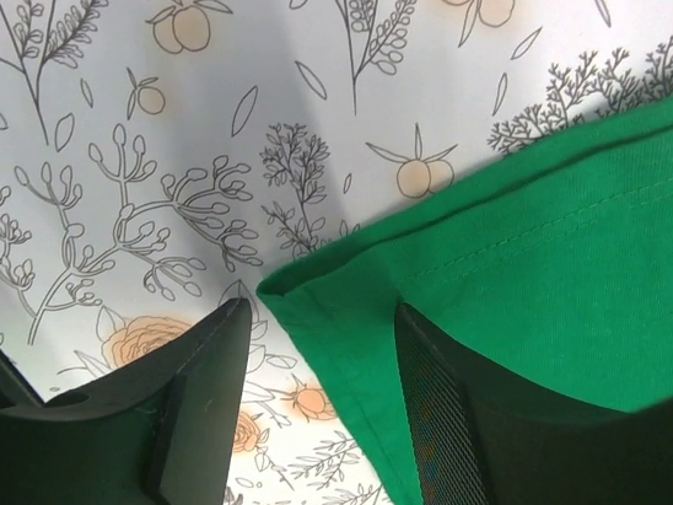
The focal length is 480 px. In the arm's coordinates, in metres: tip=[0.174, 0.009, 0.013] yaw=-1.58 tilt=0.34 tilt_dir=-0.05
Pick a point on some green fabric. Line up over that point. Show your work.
Green fabric: at (570, 262)
Where the gripper would land: (317, 313)
Gap right in the image ≈ 0.073 m
Gap up in the image ≈ 0.020 m
Image right, in the arm's axes = (cos(yaw), sin(yaw)) = (cos(-1.58), sin(-1.58)) = (-0.009, -1.000)
Image up, in the arm's axes = (-sin(yaw), cos(yaw)) = (1.000, -0.009)
Move = gap right × image right + gap up × image up = 0.073 × (-0.009, -1.000) + 0.020 × (1.000, -0.009) = (0.019, -0.073) m
New position = tip + move = (0.174, 0.009) + (0.019, -0.073) = (0.193, -0.064) m
Distance to move = √(0.019² + (-0.073)²) = 0.075 m
Already lined up (within 0.02 m)? 0.075 ≥ 0.02, so no
